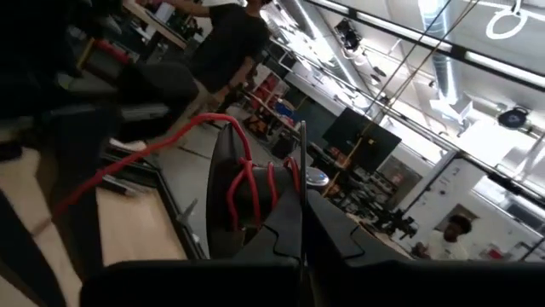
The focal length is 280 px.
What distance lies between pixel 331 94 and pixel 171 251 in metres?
5.014

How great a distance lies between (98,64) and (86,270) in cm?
343.5

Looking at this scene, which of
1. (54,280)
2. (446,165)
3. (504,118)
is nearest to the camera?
(54,280)

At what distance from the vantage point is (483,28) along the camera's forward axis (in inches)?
111.11

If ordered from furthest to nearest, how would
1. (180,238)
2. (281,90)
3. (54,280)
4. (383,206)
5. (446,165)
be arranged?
1. (281,90)
2. (446,165)
3. (383,206)
4. (180,238)
5. (54,280)

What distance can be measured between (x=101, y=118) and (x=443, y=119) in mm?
5041

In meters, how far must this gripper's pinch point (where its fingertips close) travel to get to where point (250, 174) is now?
0.025

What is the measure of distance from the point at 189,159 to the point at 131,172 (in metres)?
2.609

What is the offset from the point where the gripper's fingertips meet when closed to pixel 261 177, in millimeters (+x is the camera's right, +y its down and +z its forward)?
(-17, -9, 11)

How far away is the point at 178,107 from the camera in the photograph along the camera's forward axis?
17.8 cm

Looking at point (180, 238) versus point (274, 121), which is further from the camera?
point (274, 121)

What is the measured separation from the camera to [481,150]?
3.887 metres

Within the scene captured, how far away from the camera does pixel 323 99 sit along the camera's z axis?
17.080ft

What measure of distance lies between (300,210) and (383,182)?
4.898 m

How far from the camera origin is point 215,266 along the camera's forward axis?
3.5cm

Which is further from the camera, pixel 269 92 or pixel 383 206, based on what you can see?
pixel 269 92

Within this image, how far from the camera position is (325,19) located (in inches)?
188.46

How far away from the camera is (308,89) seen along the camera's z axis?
525.3cm

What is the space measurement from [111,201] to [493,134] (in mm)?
4758

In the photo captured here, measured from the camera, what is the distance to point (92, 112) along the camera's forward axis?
0.124m

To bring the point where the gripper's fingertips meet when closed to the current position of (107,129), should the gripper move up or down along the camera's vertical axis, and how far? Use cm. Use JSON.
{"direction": "up", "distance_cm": 3.1}

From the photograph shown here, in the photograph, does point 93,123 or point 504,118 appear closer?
point 93,123

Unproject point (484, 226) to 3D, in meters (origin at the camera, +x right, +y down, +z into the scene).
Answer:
(2.872, 0.979, 3.758)

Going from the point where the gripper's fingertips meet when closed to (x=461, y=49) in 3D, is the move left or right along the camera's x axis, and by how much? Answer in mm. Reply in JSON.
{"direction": "right", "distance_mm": 1577}

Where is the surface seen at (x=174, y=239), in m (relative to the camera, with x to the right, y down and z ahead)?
(-0.202, 0.169, 0.553)

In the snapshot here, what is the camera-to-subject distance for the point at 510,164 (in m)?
3.728

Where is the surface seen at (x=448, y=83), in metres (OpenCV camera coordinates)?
(2.315, -0.946, 3.661)
